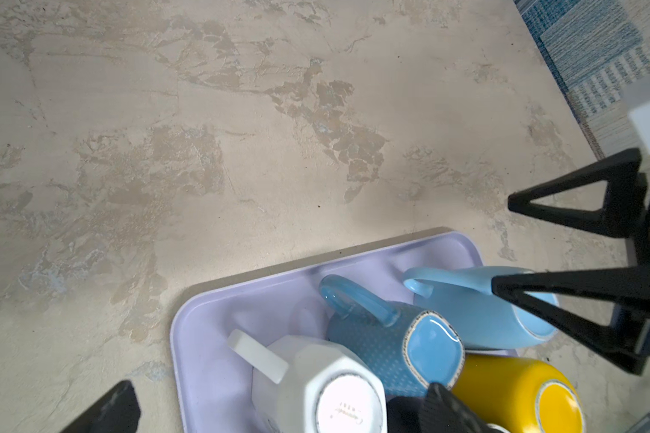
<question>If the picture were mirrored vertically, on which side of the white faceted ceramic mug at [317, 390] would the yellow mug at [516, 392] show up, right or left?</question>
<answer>Right.</answer>
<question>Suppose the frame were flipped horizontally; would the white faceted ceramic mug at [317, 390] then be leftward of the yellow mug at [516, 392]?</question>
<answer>No.</answer>
